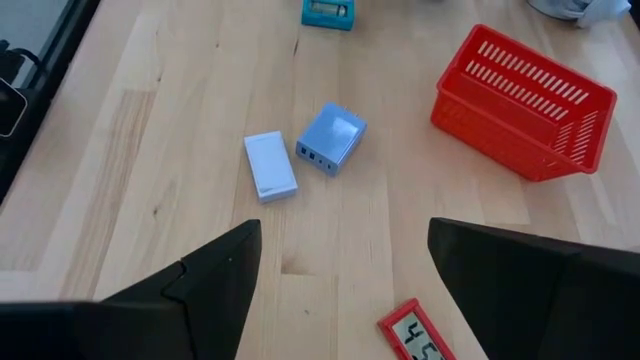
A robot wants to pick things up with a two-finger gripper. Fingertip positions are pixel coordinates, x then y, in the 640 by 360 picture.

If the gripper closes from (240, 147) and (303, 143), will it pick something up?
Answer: No

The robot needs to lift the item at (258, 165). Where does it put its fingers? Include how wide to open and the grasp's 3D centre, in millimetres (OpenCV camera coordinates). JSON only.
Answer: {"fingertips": [[236, 167], [309, 188]], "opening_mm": 70, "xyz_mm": [-42, 0, 299]}

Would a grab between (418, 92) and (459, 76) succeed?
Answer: No

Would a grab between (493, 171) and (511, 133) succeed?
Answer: Yes

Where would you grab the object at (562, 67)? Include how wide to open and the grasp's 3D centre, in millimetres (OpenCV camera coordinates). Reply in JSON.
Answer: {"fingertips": [[417, 70], [466, 88]], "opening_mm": 54, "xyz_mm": [130, -104, 340]}

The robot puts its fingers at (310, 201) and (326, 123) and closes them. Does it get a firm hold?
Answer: No

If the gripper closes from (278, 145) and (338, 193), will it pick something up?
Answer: No

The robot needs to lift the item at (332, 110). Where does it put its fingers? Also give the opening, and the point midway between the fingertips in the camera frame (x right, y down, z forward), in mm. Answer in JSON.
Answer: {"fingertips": [[302, 126], [360, 161]], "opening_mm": 66, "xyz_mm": [12, -34, 317]}

